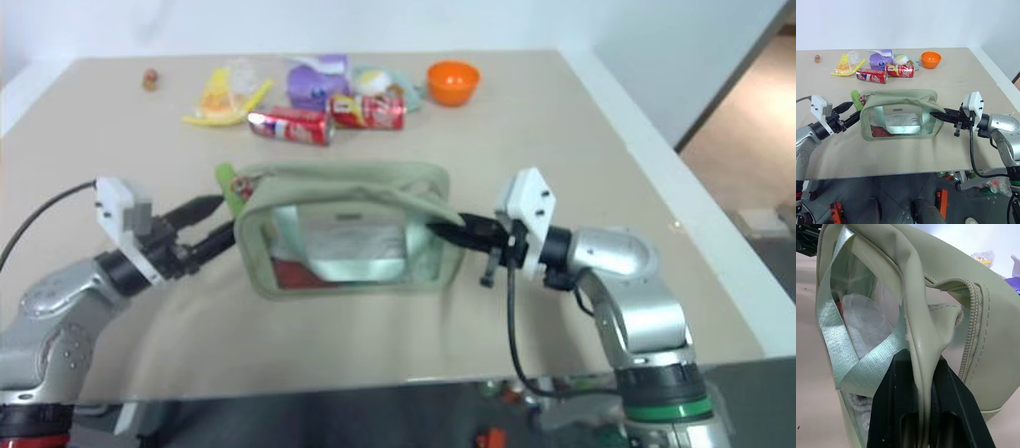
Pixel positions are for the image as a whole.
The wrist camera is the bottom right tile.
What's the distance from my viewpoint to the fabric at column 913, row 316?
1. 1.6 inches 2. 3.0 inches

2

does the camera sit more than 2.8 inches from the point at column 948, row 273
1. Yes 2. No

1

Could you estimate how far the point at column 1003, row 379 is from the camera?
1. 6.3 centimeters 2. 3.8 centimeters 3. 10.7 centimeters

3

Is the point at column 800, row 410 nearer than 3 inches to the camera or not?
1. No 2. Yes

1

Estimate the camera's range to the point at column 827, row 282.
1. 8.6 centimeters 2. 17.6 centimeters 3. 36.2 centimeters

2

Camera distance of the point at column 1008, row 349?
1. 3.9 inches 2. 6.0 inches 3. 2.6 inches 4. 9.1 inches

1

